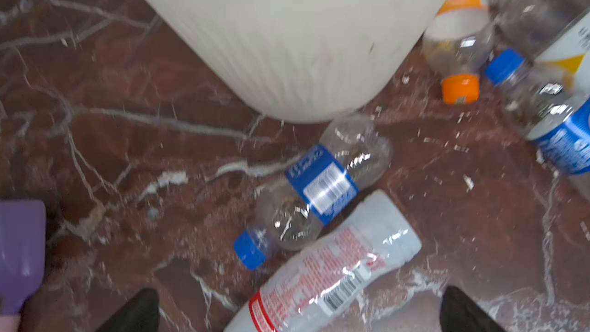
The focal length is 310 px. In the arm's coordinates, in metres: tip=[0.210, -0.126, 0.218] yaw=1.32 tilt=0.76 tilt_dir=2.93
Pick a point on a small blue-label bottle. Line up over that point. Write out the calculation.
Small blue-label bottle: at (317, 185)
Spot straight below the gripper: (307, 256)
Offset right in the image ~ 0.009 m
Offset up in the image ~ 0.052 m
Image right, in the arm's axes = (cos(yaw), sin(yaw)) = (cos(1.32), sin(1.32)) = (0.248, 0.969)
Image up, in the arm's axes = (-sin(yaw), cos(yaw)) = (-0.969, 0.248)
Move = offset right * image right + offset up * image up = 0.009 * (0.248, 0.969) + 0.052 * (-0.969, 0.248) = (-0.048, 0.022) m
New position = tip + move = (0.210, -0.126) + (-0.048, 0.022) = (0.162, -0.104) m
Length of the move = sqrt((-0.048)**2 + 0.022**2) = 0.053 m
Already lined up (within 0.02 m)? 0.053 >= 0.02, so no
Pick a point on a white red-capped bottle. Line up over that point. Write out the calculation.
White red-capped bottle: at (317, 280)
Spot straight below the gripper: (307, 256)
Offset right in the image ~ 0.008 m
Offset up in the image ~ -0.015 m
Image right, in the arm's axes = (cos(yaw), sin(yaw)) = (cos(1.32), sin(1.32)) = (0.248, 0.969)
Image up, in the arm's axes = (-sin(yaw), cos(yaw)) = (-0.969, 0.248)
Move = offset right * image right + offset up * image up = 0.008 * (0.248, 0.969) + (-0.015) * (-0.969, 0.248) = (0.017, 0.004) m
New position = tip + move = (0.210, -0.126) + (0.017, 0.004) = (0.227, -0.122) m
Length of the move = sqrt(0.017**2 + 0.004**2) = 0.017 m
Already lined up (within 0.02 m)? 0.017 < 0.02, so yes
